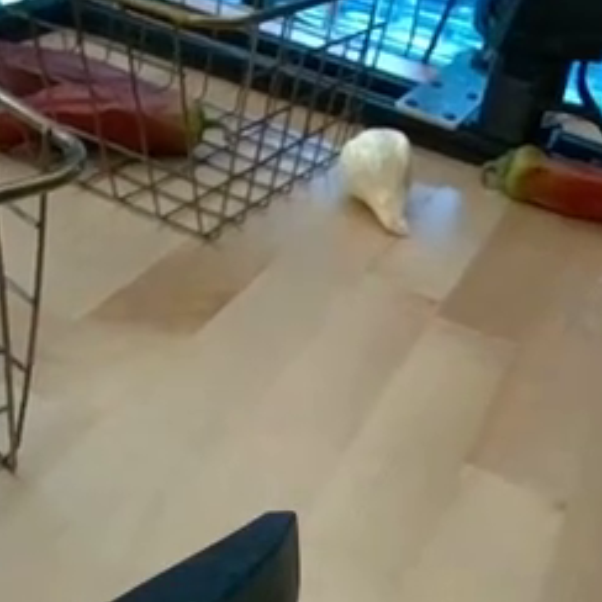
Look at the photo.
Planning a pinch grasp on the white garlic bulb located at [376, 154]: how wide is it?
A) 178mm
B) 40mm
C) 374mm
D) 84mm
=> B) 40mm
